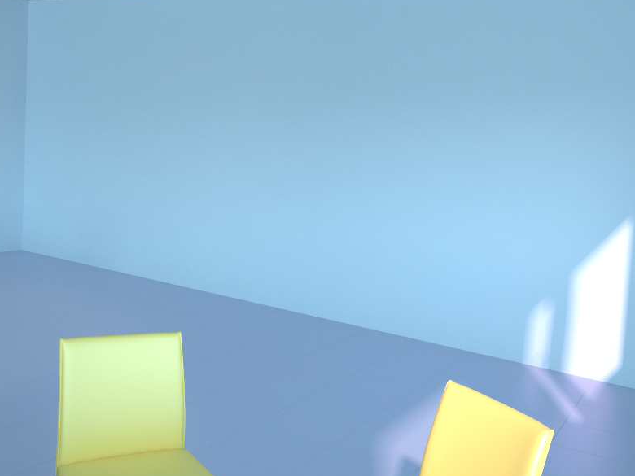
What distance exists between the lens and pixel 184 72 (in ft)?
19.9

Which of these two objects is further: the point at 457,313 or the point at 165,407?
the point at 457,313

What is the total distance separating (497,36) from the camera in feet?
15.8

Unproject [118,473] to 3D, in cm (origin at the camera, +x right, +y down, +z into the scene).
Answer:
(-53, 62, 190)

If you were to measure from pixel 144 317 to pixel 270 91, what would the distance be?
2001 mm

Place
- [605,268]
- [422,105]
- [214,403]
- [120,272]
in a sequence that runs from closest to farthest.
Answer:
[214,403], [605,268], [422,105], [120,272]

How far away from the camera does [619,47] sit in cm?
445

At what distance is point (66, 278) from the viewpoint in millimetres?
6145

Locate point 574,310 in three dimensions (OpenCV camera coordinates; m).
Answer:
(1.58, 0.45, 4.48)

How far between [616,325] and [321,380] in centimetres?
183

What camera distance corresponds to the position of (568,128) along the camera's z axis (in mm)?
4566

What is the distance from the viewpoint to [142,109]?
6345mm

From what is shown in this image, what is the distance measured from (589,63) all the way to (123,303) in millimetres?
3646

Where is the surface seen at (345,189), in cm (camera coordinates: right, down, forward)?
(20, -35, 528)

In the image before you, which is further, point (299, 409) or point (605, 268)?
point (605, 268)

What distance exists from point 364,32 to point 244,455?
341 cm

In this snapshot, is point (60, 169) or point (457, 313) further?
point (60, 169)

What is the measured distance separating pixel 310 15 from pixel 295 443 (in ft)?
11.6

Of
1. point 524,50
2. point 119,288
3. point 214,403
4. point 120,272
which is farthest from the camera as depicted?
point 120,272

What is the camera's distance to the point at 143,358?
206cm

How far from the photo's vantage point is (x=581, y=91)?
454cm

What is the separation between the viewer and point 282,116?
18.3ft

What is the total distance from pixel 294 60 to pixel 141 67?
157cm
